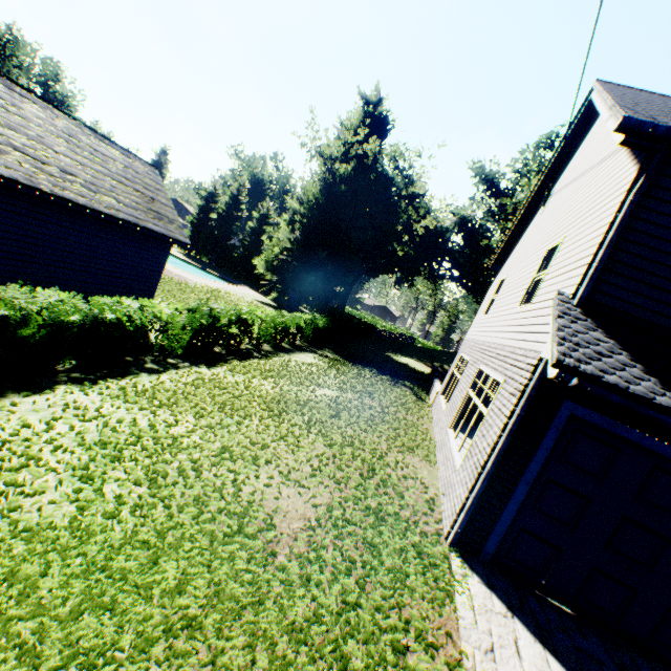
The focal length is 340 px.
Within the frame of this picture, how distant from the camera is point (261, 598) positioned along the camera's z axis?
3.66 m

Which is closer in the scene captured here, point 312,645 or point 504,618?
point 312,645

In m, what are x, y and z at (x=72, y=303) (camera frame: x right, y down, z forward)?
(-6.11, -0.74, 7.80)

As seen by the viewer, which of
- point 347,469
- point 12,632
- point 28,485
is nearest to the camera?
point 12,632

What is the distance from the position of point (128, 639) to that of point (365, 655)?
7.14 ft

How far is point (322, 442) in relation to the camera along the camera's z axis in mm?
7754

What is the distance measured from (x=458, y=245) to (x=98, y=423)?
54.0m

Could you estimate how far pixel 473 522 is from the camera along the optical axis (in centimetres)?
560

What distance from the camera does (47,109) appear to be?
9789 mm

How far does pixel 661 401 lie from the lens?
3914 millimetres

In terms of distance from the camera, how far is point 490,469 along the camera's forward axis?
17.7 ft

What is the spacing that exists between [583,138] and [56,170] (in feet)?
48.9

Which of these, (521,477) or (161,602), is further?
(521,477)

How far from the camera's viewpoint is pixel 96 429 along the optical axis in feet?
18.7

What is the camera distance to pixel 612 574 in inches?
203

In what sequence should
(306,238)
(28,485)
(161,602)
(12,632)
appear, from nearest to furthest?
1. (12,632)
2. (161,602)
3. (28,485)
4. (306,238)

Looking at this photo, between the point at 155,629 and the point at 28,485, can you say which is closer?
the point at 155,629

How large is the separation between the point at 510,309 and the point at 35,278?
12936mm

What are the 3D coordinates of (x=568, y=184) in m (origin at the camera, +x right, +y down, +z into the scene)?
(6.26, -4.06, 9.00)

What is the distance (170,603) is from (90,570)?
879 millimetres

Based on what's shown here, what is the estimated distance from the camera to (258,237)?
49.8m

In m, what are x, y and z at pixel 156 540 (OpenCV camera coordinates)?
(-2.09, 2.40, 3.93)

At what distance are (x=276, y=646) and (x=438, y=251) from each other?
183ft
